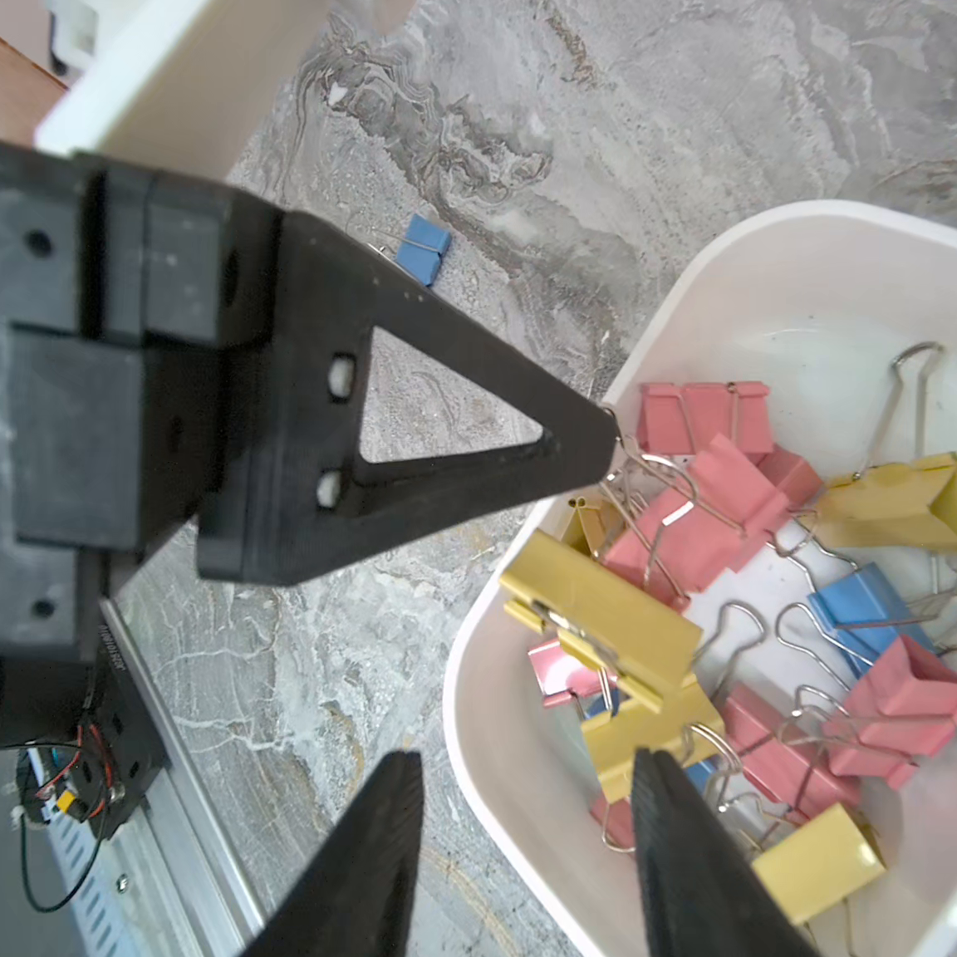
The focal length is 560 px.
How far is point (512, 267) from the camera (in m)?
0.33
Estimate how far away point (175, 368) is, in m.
0.08
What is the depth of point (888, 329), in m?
0.23
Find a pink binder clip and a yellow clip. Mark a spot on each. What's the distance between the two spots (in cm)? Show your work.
Pink binder clip: pixel (688, 414), depth ≈ 22.1 cm
Yellow clip: pixel (826, 860), depth ≈ 18.8 cm
Offset in the image plane ≈ 14.8 cm
Depth offset = 22.1 − 18.8 = 3.3 cm
Distance = √(offset in the image plane² + depth offset²) = √(14.8² + 3.3²) = 15.2 cm
